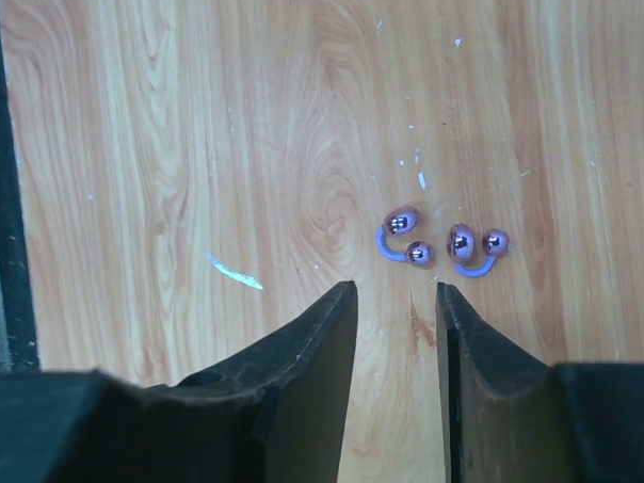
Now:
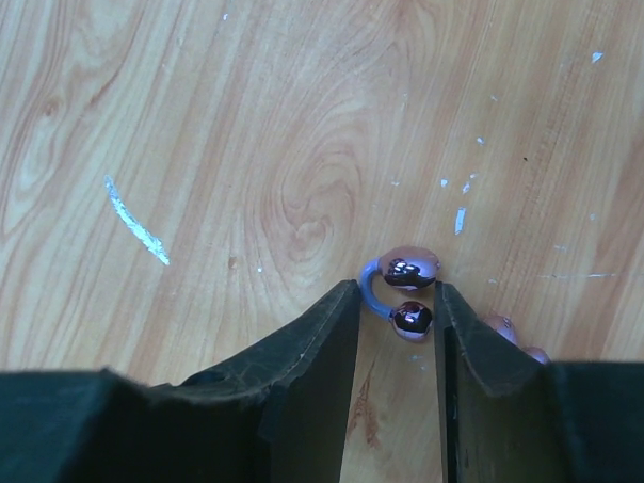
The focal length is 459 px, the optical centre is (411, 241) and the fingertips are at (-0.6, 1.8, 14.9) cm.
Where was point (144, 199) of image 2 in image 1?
[233, 256]
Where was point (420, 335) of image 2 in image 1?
[428, 259]
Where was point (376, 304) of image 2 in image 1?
[392, 254]
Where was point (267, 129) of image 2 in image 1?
[284, 182]
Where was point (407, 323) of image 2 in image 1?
[417, 255]
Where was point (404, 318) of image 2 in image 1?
[413, 253]
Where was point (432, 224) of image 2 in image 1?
[406, 190]
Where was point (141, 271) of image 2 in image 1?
[249, 299]
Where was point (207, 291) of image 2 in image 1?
[292, 294]
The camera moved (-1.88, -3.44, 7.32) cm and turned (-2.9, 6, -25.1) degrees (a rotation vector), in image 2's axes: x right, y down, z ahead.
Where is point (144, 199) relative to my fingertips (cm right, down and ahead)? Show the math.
Same point in image 1: (233, 256)
Lens distortion: small
Corrected for the turn = (233, 256) rotated by (2.9, -6, 25.1) degrees = (192, 142)
Disparity in y = 142 − 199 = -57 px
Pixels from centre = 142 − 241 = -99 px
Depth = (focal length × move down − pixels from centre × move ahead) ÷ disparity = (459 × (-3.44) − (-99) × 7.32) ÷ (-57) = (-1578.96 − (-724.68)) ÷ (-57) = -854.28 ÷ (-57) = 15.0 cm
Right of the camera = (x − centre x) × depth ÷ focal length = (144 − 411) × 15.0 ÷ 459 = -8.7 cm
Down from the camera = (y − centre y) × depth ÷ focal length = (199 − 241) × 15.0 ÷ 459 = -1.4 cm
Offset = (right, down, depth) − fingertips = (-8.7, -1.4, 15.0) − (-0.6, 1.8, 14.9) = (-8.1, -3.2, 0.1) cm
Is that point where the fingertips would close? no
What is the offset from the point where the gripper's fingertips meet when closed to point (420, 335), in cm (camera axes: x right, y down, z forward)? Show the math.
Same point in image 1: (428, 259)
Lens distortion: small
Corrected for the turn = (428, 259) rotated by (2.9, -6, 25.1) degrees = (377, 232)
Disparity in y = 232 − 335 = -103 px
Pixels from centre = 232 − 241 = -9 px
Depth = (focal length × move down − pixels from centre × move ahead) ÷ disparity = (459 × (-3.44) − (-9) × 7.32) ÷ (-103) = (-1578.96 − (-65.88)) ÷ (-103) = -1513.08 ÷ (-103) = 14.7 cm
Right of the camera = (x − centre x) × depth ÷ focal length = (420 − 411) × 14.7 ÷ 459 = 0.3 cm
Down from the camera = (y − centre y) × depth ÷ focal length = (335 − 241) × 14.7 ÷ 459 = 3.0 cm
Offset = (right, down, depth) − fingertips = (0.3, 3.0, 14.7) − (-0.6, 1.8, 14.9) = (0.9, 1.2, -0.2) cm
Is that point where the fingertips would close? yes
